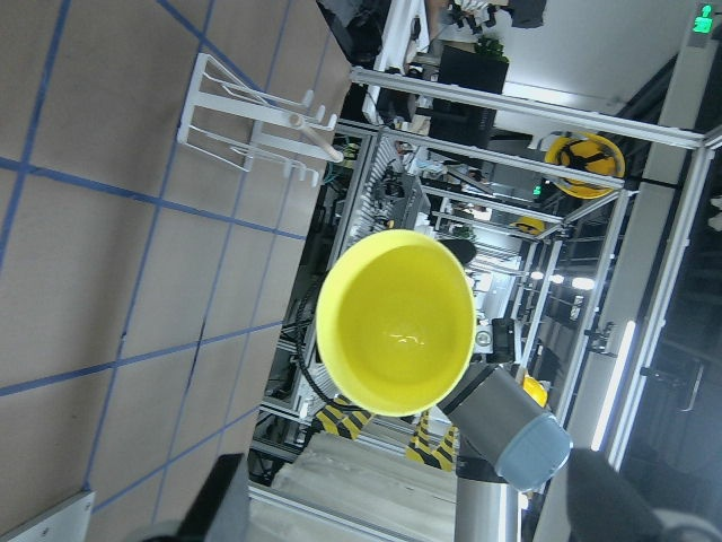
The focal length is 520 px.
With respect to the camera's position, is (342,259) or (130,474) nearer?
(342,259)

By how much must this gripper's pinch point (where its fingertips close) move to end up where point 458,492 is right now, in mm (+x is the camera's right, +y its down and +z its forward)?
(99, 201, 456)

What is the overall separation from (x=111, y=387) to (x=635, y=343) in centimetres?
118.3

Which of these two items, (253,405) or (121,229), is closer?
(121,229)

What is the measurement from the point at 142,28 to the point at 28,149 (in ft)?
0.696

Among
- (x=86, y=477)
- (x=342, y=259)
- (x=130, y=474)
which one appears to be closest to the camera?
(x=342, y=259)

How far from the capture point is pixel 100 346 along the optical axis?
71.3 centimetres

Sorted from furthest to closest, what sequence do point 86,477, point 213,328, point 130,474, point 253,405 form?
point 253,405
point 213,328
point 130,474
point 86,477

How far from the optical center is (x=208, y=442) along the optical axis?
46.03 inches

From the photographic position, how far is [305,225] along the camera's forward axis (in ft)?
4.623

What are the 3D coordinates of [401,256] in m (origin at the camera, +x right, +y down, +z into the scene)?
(0.017, -0.007, 0.239)

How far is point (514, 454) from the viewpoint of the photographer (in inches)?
19.20

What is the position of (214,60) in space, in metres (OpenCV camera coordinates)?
(-0.224, -0.319, 0.785)

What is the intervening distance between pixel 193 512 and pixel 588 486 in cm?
9.5

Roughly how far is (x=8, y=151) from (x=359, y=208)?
1.612 meters

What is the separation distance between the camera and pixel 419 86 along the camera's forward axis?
1.393 m

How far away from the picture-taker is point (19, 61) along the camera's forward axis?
1.589 feet

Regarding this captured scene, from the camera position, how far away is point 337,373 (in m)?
0.240

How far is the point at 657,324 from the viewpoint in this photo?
4.140 ft

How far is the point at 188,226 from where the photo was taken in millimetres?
850

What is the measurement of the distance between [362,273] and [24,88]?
44.7 centimetres

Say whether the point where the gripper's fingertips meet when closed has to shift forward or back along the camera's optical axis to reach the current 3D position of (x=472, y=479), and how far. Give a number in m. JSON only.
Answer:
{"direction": "forward", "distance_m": 0.432}

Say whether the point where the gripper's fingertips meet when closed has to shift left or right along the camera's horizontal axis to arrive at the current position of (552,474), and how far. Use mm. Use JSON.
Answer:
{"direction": "right", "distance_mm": 162}

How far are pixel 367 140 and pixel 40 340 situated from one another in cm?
159.0

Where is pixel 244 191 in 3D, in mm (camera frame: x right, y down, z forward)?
(-230, -157, 1005)

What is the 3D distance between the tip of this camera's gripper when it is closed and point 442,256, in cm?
10.2
